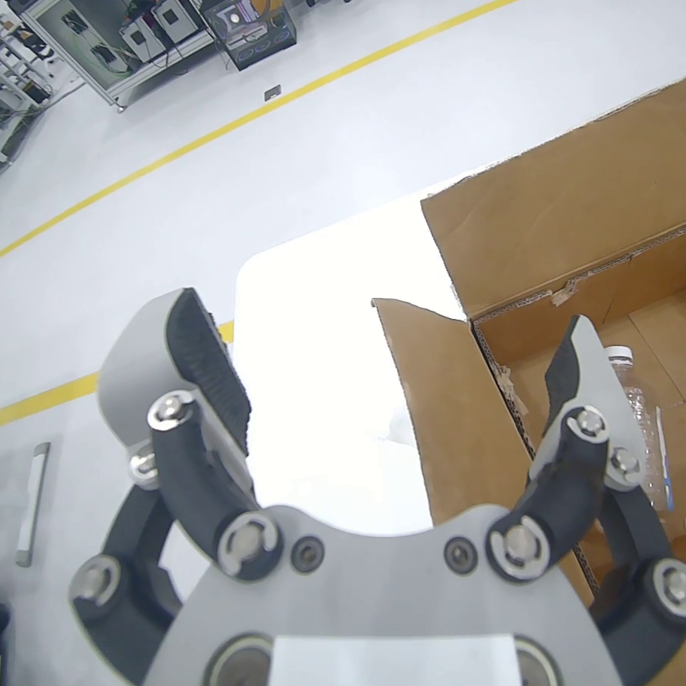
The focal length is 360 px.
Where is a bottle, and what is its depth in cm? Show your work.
Position in the image: (657, 484)
Edges: (623, 346), (667, 509)
Size in the image = sqrt((667 - 623)^2 + (509 - 346)^2) = 169 px
Real size: about 15.5 cm
Depth = focal length * real size / size in the image = 360 * 15.5 / 169 = 33.0 cm
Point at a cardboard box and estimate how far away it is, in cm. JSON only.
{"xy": [660, 222], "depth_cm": 29.3}
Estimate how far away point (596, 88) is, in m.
1.446
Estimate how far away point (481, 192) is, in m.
0.266
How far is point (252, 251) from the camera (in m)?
1.605
